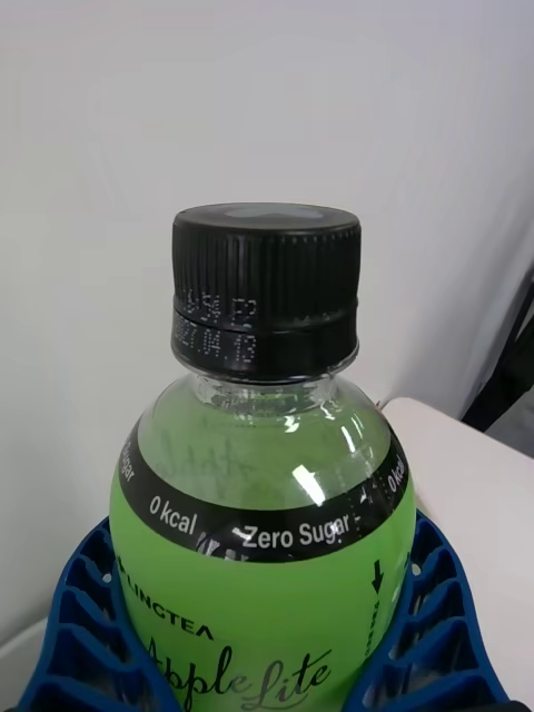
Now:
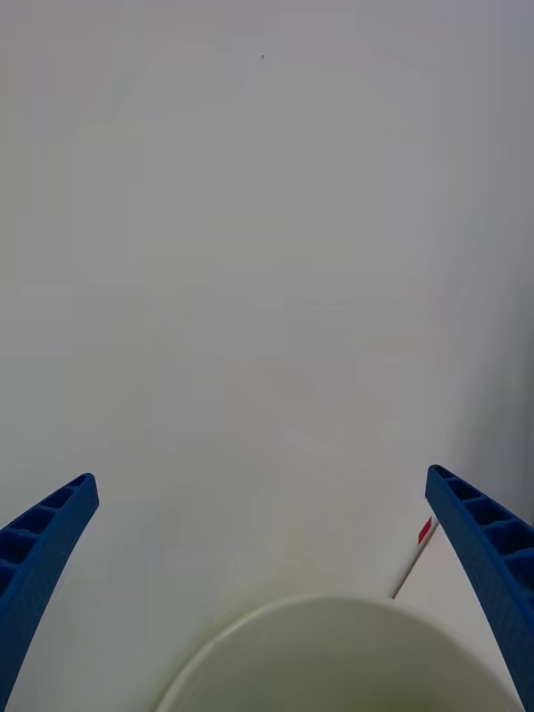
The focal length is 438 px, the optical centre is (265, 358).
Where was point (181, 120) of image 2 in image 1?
[280, 88]
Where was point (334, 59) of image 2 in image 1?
[395, 29]
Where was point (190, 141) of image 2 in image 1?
[282, 104]
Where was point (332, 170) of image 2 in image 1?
[372, 126]
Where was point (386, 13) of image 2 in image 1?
out of view
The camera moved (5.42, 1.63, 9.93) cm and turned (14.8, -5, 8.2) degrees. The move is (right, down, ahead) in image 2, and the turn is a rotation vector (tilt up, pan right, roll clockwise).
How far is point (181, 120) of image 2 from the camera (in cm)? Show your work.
In image 1: (280, 88)
Lens distortion: small
Corrected for the turn = (280, 88) rotated by (-14.8, 5, -8.2) degrees = (288, 222)
Disparity in x = 288 - 181 = 107 px
Pixels from centre = 288 - 265 = 23 px
Depth = (focal length * move right - pixels from centre * move ahead) / disparity = (438 * 5.42 - 23 * 9.93) / 107 = (2373.96 - 228.39) / 107 = 2145.57 / 107 = 20.1 cm
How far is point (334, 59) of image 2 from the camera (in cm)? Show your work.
In image 1: (395, 29)
Lens distortion: small
Corrected for the turn = (395, 29) rotated by (-14.8, 5, -8.2) degrees = (380, 160)
Disparity in y = 160 - 59 = 101 px
Pixels from centre = 160 - 358 = -198 px
Depth = (focal length * move down - pixels from centre * move ahead) / disparity = (438 * 1.63 - (-198) * 9.93) / 101 = (713.94 - (-1966.14)) / 101 = 2680.08 / 101 = 26.5 cm
